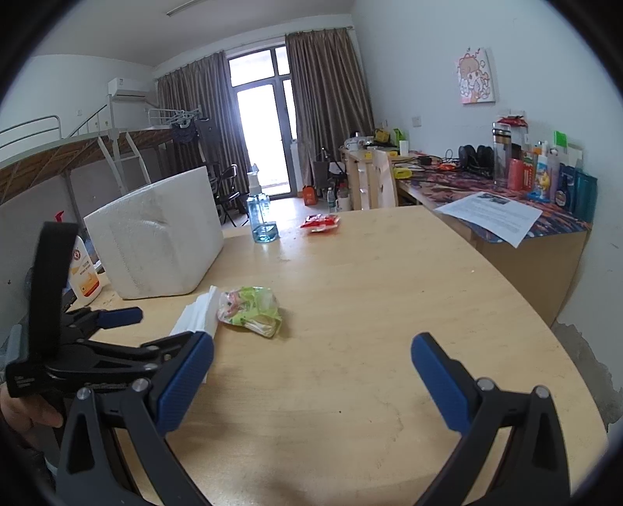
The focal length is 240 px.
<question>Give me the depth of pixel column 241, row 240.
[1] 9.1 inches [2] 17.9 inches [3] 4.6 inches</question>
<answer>2</answer>
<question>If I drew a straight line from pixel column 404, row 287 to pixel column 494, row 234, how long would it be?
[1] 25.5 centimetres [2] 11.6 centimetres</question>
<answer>1</answer>
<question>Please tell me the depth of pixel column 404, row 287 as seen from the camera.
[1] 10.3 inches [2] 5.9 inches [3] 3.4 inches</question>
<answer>1</answer>
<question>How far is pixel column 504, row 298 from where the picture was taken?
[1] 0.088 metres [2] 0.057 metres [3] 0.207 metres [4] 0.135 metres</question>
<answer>3</answer>
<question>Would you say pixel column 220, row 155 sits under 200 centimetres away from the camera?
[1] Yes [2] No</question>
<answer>2</answer>
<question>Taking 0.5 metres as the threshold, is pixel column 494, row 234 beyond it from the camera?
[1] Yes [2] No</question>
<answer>2</answer>
